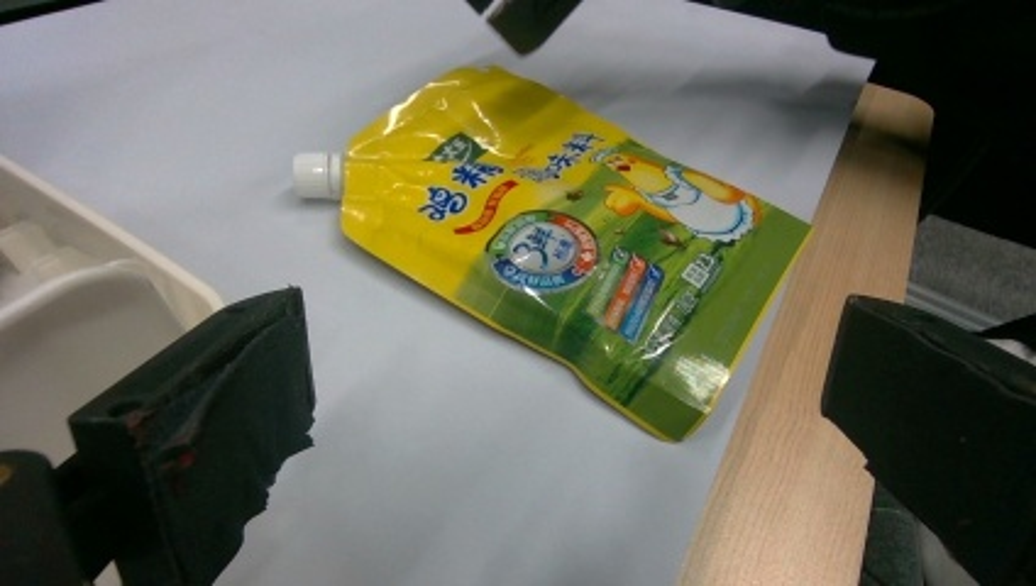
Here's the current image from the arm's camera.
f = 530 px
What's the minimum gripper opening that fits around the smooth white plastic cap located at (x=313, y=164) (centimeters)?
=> 1.9 cm.
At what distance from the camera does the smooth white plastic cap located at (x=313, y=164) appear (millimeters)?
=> 229 mm.
